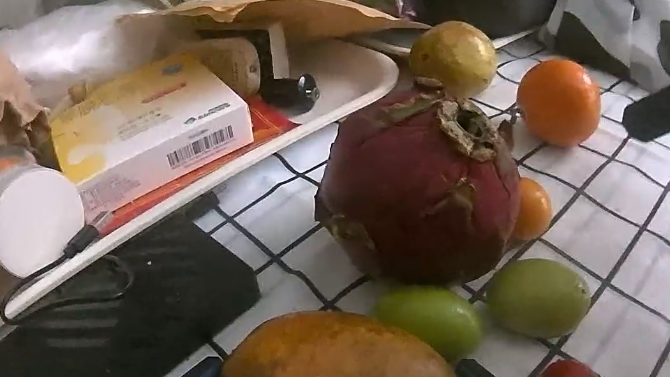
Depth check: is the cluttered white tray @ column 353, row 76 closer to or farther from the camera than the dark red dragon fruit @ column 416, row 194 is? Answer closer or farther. farther
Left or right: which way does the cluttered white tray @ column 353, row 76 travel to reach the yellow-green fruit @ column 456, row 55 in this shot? right
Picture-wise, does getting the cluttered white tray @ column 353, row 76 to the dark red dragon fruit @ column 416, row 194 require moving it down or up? down
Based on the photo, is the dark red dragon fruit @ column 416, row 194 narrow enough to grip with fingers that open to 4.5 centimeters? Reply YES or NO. NO.
